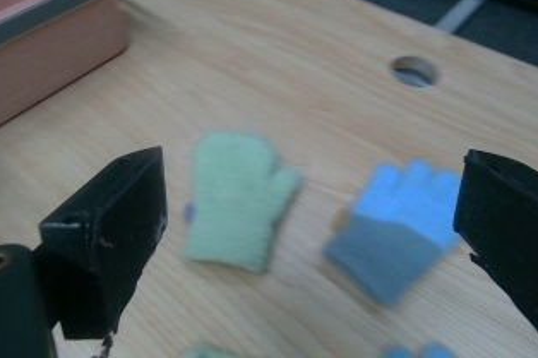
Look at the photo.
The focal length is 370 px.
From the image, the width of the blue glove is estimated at 7 centimeters.
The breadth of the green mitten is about 7 centimeters.
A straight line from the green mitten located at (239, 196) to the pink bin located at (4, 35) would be 23 centimeters long.
